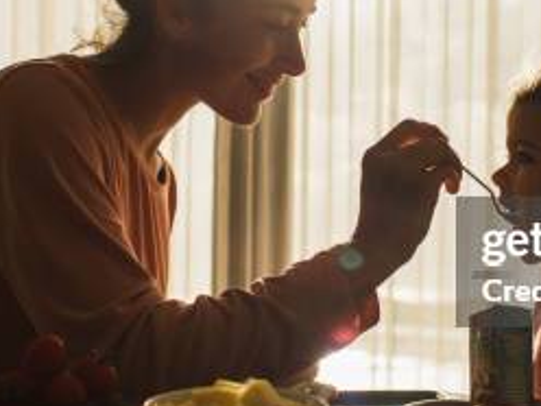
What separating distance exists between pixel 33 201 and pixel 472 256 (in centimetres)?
176

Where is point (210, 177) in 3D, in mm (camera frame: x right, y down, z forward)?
(-158, -68, 3005)

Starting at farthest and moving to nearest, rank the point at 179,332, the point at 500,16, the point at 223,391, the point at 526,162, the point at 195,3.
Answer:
the point at 500,16, the point at 526,162, the point at 195,3, the point at 179,332, the point at 223,391

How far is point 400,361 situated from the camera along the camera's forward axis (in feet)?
9.33

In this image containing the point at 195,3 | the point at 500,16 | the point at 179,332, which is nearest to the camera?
the point at 179,332

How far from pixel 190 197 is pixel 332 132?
425mm

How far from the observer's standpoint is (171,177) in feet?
5.49

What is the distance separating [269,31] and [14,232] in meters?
0.42

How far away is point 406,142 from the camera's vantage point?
4.42 feet

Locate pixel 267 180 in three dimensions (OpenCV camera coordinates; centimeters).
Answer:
(-1, -6, 294)

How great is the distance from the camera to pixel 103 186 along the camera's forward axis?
1.27 m

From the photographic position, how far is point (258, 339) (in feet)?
3.72

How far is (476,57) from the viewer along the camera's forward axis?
2769mm

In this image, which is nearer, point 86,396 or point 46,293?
point 86,396

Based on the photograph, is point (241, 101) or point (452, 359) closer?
point (241, 101)

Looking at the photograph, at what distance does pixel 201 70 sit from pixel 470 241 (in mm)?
1495

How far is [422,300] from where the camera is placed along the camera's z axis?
2817 mm

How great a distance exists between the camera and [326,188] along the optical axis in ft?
9.53

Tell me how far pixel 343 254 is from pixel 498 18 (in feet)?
5.56

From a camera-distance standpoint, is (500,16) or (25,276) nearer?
(25,276)

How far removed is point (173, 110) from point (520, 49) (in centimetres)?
145

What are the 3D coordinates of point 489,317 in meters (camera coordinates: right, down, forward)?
(0.24, 0.12, 1.23)

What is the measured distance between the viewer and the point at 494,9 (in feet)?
8.95
